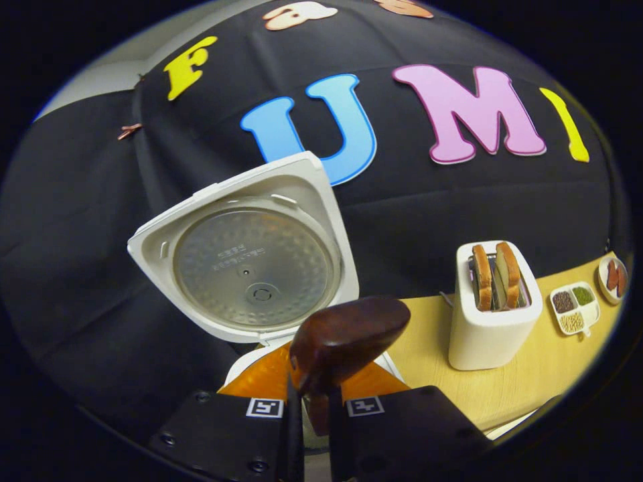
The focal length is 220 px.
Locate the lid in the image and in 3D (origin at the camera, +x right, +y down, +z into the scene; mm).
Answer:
(250,254), at (-75, 16, 217)

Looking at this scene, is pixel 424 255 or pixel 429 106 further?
pixel 424 255

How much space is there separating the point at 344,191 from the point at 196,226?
37.2 centimetres

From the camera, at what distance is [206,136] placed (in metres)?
0.461

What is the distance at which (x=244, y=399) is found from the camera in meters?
0.059

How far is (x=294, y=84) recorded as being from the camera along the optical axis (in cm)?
38.7

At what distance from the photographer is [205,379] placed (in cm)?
56.5

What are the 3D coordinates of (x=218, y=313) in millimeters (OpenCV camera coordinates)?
(-139, 111, 251)

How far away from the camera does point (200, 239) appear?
196 mm

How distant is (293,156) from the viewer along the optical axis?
0.594 feet

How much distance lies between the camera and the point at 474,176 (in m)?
0.390

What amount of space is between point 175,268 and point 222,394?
19.8 cm

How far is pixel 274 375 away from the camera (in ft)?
0.292

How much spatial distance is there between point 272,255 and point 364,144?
36.5cm

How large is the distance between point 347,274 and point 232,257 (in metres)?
0.131

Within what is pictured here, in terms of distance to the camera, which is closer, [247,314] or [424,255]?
[247,314]

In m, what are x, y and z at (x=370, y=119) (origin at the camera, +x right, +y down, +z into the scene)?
(0.113, -0.307, 0.400)
